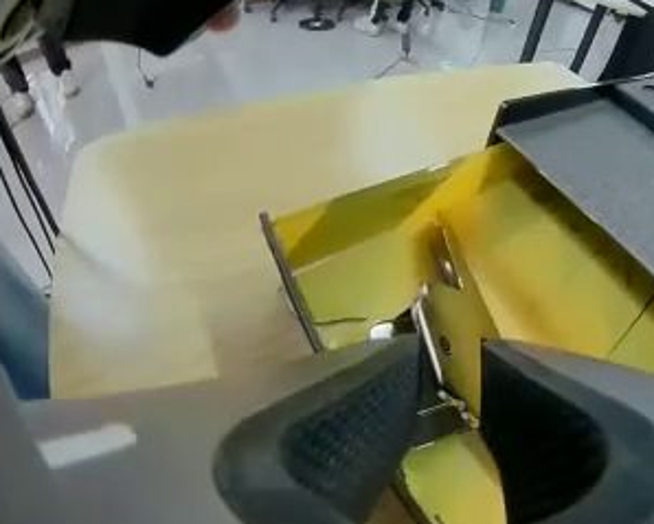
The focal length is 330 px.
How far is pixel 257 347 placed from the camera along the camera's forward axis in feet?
2.65

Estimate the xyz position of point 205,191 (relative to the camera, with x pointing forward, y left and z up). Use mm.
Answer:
(1102, 397, 209)

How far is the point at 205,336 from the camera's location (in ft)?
2.74

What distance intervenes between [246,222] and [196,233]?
5.87 inches

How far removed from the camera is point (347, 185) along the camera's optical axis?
1069 mm

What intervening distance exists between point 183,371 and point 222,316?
0.505 feet

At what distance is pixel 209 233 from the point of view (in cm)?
100.7

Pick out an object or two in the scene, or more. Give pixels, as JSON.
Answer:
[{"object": "open yellow box-shaped container", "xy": [341, 246]}]

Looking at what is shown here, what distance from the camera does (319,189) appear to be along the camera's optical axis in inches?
42.12

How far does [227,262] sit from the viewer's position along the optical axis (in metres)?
0.95

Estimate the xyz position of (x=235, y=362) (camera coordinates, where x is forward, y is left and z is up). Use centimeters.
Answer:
(79.9, 20.8, -22.6)

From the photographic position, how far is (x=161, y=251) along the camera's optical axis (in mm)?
982

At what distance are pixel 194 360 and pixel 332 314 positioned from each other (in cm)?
33.3

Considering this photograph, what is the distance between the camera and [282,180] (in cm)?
110.3
